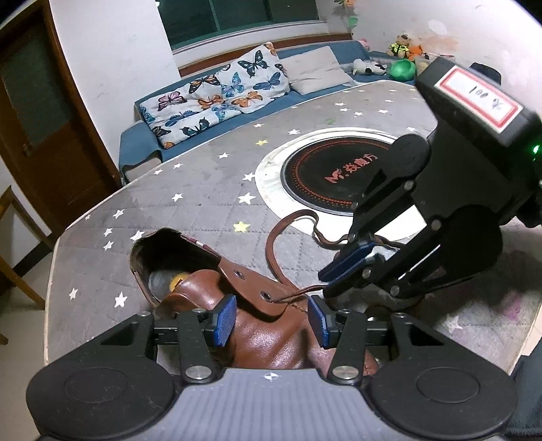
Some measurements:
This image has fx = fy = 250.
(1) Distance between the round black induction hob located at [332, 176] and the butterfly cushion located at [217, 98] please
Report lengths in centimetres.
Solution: 160.2 cm
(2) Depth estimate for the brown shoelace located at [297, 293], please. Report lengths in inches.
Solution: 8.4 in
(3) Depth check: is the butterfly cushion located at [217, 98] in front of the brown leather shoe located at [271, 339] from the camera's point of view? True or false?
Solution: false
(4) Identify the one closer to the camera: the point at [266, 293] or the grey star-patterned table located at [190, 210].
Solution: the point at [266, 293]
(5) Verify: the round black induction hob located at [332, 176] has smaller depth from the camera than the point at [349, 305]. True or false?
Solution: false
